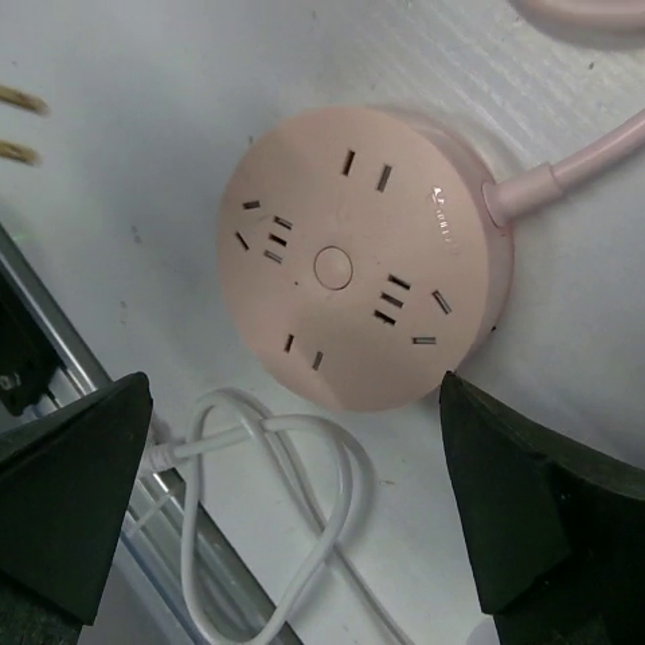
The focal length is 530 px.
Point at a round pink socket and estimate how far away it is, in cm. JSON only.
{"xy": [362, 276], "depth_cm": 16.7}
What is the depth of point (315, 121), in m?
0.161
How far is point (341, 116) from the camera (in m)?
0.156
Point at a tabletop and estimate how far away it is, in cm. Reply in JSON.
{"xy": [141, 81], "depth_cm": 23.2}
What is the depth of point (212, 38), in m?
0.206
